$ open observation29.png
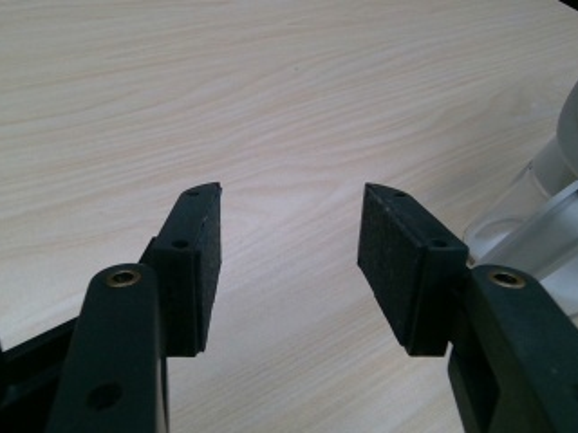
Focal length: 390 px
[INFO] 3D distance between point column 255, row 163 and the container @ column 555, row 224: 167 millimetres
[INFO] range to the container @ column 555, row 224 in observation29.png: 161 millimetres
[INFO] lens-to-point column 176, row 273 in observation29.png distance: 78 millimetres
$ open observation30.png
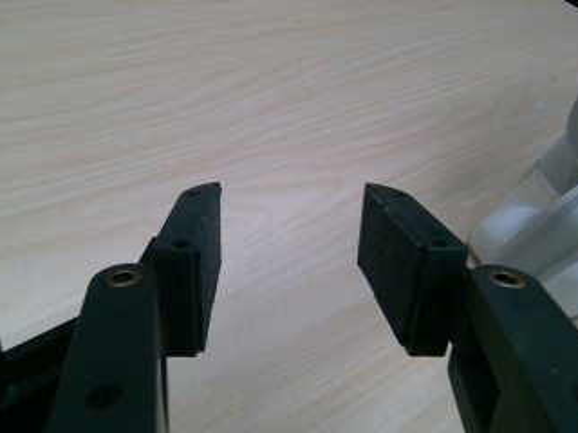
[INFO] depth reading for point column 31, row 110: 246 millimetres
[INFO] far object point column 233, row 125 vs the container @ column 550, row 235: Point column 233, row 125
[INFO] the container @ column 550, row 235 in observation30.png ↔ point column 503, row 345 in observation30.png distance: 125 millimetres
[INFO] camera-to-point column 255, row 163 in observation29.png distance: 261 millimetres
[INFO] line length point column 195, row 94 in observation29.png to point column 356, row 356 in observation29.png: 215 millimetres
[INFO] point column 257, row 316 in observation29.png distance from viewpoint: 197 millimetres
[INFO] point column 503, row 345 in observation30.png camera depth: 63 millimetres
